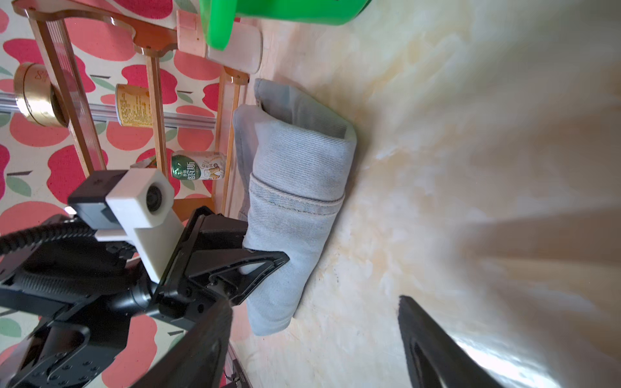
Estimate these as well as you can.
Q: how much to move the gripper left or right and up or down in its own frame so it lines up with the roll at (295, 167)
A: left: 0.011 meters / up: 0.034 meters
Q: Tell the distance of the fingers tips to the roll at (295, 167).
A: 0.082 meters
